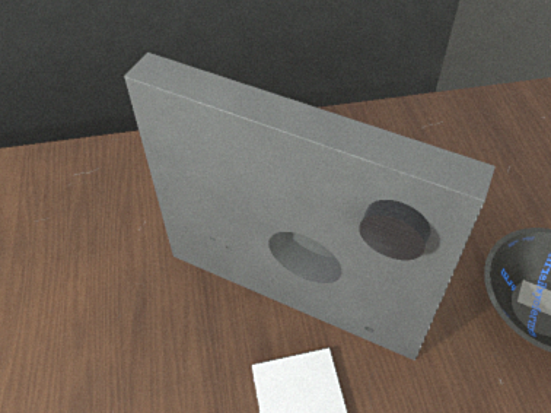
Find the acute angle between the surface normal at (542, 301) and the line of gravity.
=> About 0°
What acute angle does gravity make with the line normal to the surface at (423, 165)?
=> About 0°
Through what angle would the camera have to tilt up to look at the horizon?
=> About 54°
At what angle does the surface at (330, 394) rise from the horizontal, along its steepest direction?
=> About 0°
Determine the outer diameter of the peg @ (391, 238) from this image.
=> About 3.6 centimeters
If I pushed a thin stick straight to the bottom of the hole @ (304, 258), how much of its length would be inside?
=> About 2.2 centimeters
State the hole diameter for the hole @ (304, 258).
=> About 5.2 centimeters
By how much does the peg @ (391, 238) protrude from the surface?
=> About 1.1 centimeters
